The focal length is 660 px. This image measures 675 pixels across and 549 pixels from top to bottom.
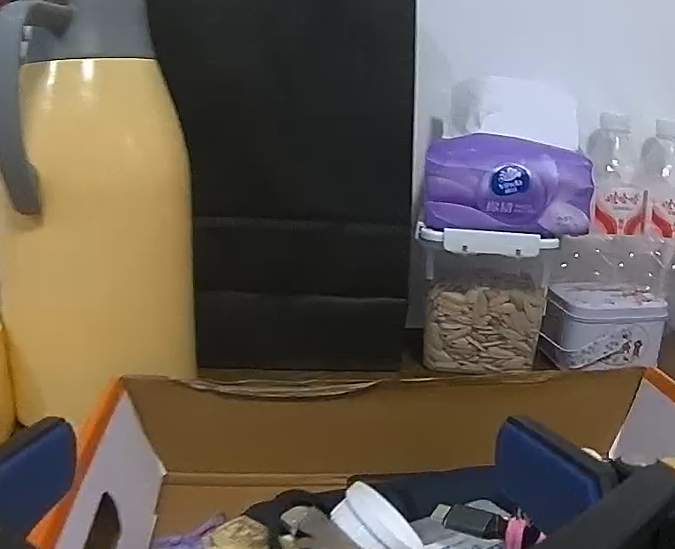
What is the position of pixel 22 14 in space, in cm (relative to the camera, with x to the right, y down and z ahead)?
(-17.2, -14.4, 31.3)

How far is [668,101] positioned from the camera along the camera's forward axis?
2.058ft

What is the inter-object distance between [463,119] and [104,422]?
410 millimetres

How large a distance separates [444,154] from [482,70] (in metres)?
0.15

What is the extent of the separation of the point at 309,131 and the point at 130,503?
320 millimetres

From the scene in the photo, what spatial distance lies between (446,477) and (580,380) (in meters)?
0.13

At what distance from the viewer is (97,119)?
1.223ft

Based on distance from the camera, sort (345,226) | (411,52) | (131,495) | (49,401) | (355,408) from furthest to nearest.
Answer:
(345,226) > (411,52) > (49,401) > (355,408) > (131,495)

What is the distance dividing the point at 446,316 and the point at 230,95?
25.1cm

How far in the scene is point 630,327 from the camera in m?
0.55

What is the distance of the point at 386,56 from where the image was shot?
495mm

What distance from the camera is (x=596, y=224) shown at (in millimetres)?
610

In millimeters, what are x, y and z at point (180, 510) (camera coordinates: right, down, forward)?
(-86, 132, 344)

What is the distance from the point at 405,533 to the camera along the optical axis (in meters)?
0.25

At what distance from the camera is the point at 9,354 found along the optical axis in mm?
407

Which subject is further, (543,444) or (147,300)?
(147,300)

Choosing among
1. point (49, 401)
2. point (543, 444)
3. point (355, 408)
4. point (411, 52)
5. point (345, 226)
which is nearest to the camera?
point (543, 444)

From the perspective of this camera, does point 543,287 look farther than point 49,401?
Yes

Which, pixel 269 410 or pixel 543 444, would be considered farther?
pixel 269 410

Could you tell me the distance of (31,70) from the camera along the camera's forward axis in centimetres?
37.0

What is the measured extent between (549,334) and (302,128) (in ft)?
0.94

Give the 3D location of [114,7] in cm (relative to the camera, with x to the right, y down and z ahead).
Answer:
(-13.9, -16.9, 37.6)

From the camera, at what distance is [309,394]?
1.201 ft
